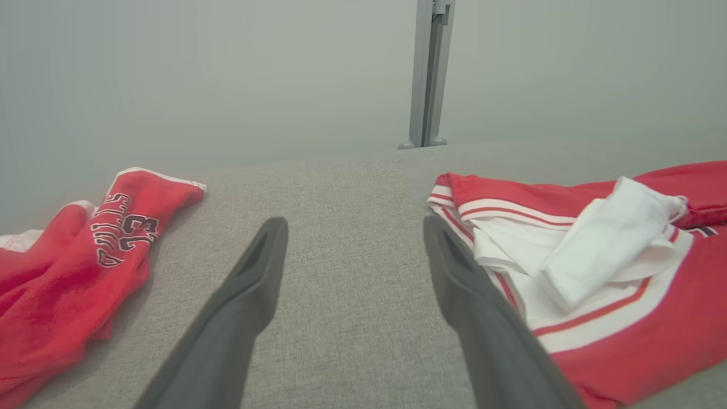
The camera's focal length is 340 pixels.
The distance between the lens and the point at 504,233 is 23 cm.
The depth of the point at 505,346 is 6 cm.
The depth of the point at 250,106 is 66 cm.
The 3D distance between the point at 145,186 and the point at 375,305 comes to 20 cm.
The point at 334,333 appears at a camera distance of 19 cm.
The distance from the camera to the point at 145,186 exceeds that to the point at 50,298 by 9 cm.
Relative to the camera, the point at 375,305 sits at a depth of 21 cm.
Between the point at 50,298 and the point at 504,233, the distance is 27 cm.
